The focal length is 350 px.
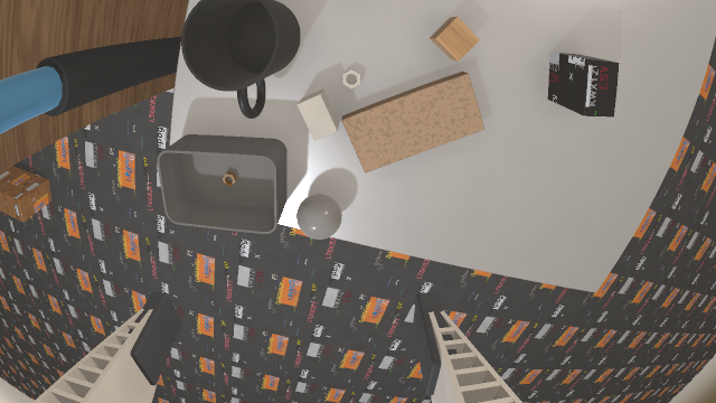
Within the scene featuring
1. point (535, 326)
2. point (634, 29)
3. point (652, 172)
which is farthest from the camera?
point (535, 326)

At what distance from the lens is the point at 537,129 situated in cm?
40.5

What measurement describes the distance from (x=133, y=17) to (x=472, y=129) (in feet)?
2.533

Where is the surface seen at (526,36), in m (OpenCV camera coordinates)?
(0.201, -0.197, 0.352)

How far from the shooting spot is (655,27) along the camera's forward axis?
325 millimetres

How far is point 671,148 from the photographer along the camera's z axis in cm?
40.7

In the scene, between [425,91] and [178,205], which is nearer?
[425,91]

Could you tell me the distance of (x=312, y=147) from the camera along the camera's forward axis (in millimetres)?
421

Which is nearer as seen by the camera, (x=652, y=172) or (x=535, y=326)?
(x=652, y=172)

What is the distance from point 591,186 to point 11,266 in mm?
2940

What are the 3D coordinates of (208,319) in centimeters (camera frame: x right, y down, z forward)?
(-75.0, 59.3, 157.7)

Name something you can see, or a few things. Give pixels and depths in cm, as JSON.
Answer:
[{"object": "box", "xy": [414, 121], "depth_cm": 38.2}, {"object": "nut", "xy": [351, 84], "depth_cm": 37.7}, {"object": "block", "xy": [319, 114], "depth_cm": 36.3}, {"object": "mug", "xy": [239, 45], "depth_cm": 35.8}, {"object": "cube", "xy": [454, 38], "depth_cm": 32.8}, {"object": "ball", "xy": [319, 216], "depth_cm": 40.4}]

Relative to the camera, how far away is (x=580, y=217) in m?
0.466

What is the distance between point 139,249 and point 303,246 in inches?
31.37

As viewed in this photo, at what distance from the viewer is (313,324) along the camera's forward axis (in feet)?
5.139

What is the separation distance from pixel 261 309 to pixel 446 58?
144.6 cm

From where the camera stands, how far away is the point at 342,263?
4.587 feet

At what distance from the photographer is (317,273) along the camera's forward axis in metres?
1.424
